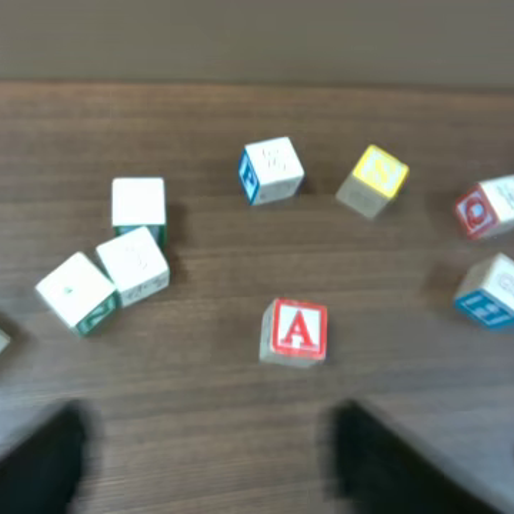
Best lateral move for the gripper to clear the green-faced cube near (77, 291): right.
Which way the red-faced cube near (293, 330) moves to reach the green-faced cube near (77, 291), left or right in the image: left.
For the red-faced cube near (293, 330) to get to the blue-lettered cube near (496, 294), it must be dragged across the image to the right.
